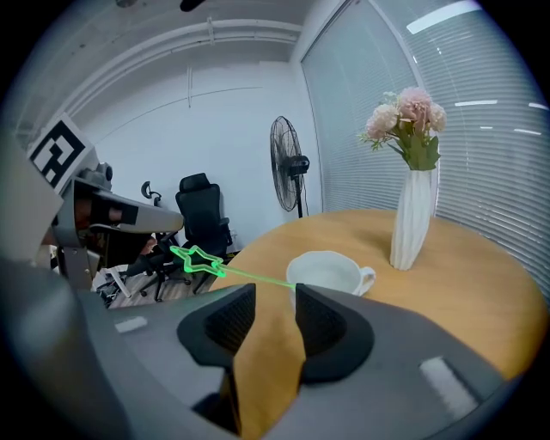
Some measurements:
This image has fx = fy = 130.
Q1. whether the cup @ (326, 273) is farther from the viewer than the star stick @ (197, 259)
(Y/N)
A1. N.

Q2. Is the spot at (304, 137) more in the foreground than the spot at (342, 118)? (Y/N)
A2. N.

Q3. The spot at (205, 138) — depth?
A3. About 1.26m.

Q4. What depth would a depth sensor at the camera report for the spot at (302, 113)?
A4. About 1.34m.

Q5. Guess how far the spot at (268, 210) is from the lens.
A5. About 1.66m.

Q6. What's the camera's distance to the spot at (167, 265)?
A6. About 1.40m.

